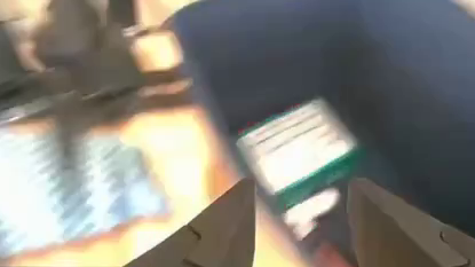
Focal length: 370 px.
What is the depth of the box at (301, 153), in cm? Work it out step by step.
Actual span ~ 12.8 cm
Endpoints: (281, 115), (322, 190)
Span in pixels = sqrt((322 - 281)**2 + (190 - 115)**2) = 85 px
Distance from the camera = focal length * actual span / span in pixels = 370 * 12.8 / 85 = 55.7 cm
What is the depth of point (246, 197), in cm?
9.0
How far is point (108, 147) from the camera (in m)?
0.491
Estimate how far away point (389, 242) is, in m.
0.077
